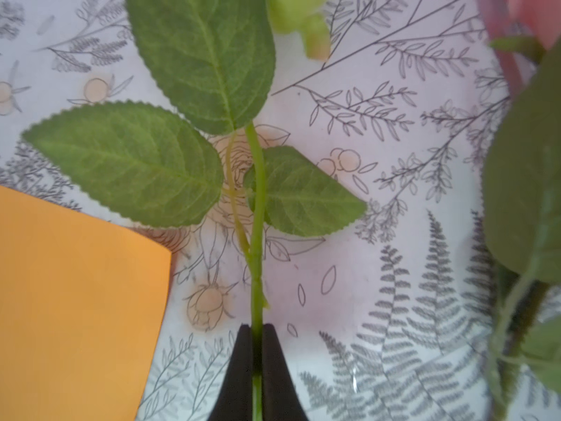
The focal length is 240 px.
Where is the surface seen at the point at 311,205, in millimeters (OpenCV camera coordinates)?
(12, -2, 100)

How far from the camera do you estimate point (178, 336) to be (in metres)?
0.105

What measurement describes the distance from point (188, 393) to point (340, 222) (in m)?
0.099

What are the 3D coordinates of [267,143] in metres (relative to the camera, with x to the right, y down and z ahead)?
(-0.006, -0.028, 0.105)

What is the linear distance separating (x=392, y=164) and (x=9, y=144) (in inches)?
6.98

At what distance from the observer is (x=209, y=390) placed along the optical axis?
0.106m

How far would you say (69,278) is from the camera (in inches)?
3.95

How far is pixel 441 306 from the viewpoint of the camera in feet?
0.360

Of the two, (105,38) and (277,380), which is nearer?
(277,380)

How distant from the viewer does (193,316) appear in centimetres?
10.5

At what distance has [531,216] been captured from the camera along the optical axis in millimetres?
91

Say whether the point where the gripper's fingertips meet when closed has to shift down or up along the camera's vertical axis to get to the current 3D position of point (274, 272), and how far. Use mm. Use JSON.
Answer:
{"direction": "up", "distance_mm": 23}

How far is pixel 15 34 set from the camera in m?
0.098

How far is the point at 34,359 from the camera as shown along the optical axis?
3.95 inches

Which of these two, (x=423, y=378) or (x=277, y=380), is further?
(x=423, y=378)

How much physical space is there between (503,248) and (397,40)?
89 millimetres

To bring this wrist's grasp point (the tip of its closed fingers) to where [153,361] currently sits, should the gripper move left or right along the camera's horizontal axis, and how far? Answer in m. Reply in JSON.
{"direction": "left", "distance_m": 0.048}

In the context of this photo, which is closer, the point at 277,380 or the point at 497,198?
the point at 277,380

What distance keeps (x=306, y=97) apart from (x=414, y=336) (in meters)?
0.108

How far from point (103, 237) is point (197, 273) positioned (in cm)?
4.6

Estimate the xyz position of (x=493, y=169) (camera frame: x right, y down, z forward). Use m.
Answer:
(0.082, -0.015, 0.100)

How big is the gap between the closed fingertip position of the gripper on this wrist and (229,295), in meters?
0.021

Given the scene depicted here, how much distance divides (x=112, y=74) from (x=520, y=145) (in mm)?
165

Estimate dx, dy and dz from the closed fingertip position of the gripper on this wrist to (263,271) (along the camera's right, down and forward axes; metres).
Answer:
(0.003, -0.023, 0.011)

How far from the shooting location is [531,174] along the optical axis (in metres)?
0.089
